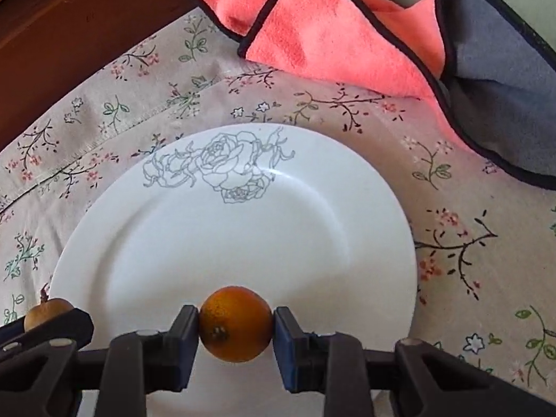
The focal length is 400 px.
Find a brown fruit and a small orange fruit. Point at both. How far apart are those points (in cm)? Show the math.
Brown fruit: at (46, 313), depth ~ 17.1 cm
Small orange fruit: at (235, 332), depth ~ 13.1 cm
Difference across the image ~ 9.0 cm
Depth difference = 17.1 - 13.1 = 4.0 cm
Straight-line distance = sqrt(difference across the image**2 + depth difference**2) = sqrt(9.0**2 + 4.0**2) = 9.8 cm
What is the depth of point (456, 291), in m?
0.158
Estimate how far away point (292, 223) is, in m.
0.206
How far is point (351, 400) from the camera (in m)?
0.067
